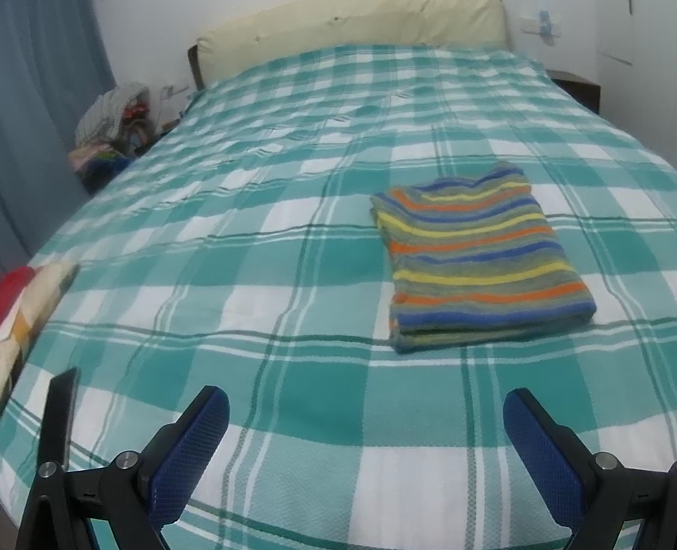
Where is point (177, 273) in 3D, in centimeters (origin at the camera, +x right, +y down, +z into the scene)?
(-22.2, -0.4, 41.5)

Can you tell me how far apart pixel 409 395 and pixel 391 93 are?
105.2 centimetres

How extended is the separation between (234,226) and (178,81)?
190.5cm

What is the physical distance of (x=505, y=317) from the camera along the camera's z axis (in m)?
0.240

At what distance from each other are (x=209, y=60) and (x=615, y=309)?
2.018 m

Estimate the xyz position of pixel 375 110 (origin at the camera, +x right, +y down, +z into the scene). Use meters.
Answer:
(0.098, -0.472, 0.854)

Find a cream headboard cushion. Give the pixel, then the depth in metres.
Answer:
(352, 27), 1.233 metres

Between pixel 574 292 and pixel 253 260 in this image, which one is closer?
pixel 574 292

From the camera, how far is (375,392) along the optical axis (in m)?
0.237

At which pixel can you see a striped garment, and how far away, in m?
(481, 261), 0.292 m

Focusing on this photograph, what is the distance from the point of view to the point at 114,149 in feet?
5.354

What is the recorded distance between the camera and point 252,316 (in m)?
0.329

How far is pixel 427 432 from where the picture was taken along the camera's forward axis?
0.662 feet

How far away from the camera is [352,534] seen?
15.8 centimetres

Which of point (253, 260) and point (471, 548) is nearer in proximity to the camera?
point (471, 548)

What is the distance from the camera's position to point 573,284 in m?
0.238

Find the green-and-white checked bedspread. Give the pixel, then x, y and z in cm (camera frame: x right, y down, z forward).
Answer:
(273, 240), at (-8.4, -4.5, 41.7)

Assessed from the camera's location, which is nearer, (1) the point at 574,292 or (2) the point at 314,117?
(1) the point at 574,292

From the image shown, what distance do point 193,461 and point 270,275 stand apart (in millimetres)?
297

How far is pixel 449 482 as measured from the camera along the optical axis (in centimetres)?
17.0
